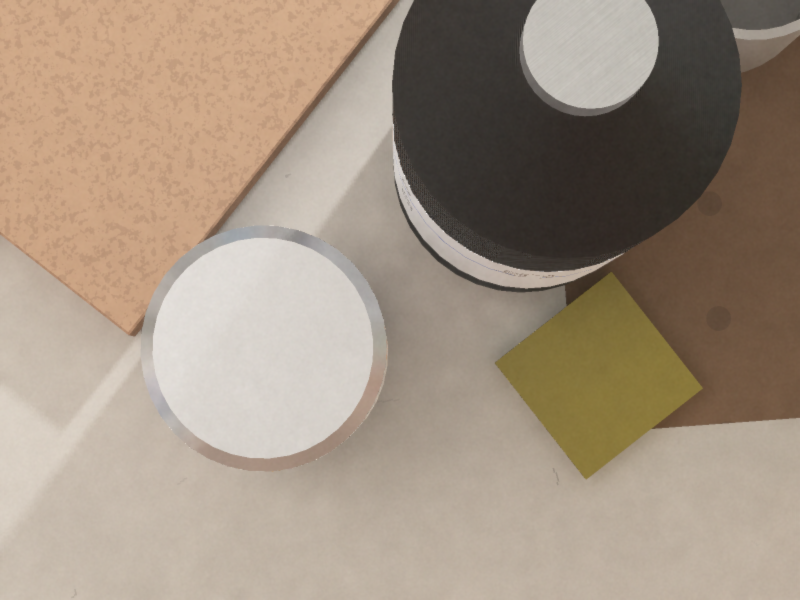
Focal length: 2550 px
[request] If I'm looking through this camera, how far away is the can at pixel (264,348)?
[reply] Roughly 76.3 cm
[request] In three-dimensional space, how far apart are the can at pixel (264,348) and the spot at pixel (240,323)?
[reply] Roughly 1.0 cm
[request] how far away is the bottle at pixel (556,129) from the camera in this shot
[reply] Roughly 59.2 cm
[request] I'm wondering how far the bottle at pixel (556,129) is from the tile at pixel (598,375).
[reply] Roughly 28.3 cm
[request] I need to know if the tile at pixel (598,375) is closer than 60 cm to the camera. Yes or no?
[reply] No
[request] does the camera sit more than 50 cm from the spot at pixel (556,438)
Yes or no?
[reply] Yes
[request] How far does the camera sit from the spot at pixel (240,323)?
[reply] Roughly 76.3 cm
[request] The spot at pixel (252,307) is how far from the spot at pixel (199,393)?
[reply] Roughly 3.0 cm
